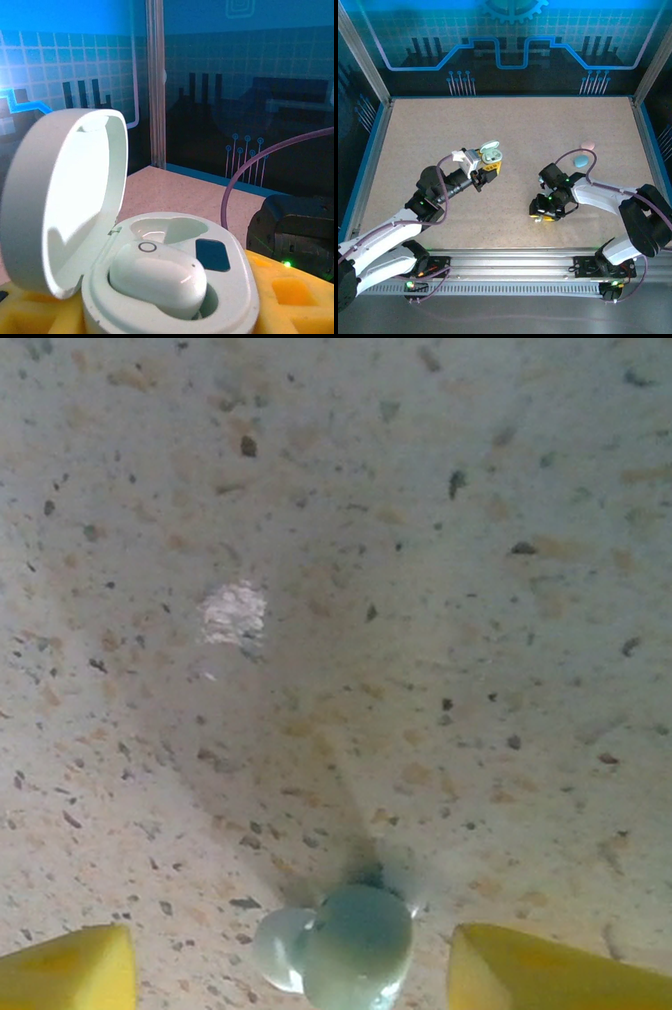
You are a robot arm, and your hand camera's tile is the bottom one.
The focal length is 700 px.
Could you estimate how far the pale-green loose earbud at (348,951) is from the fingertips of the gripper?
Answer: 8 mm
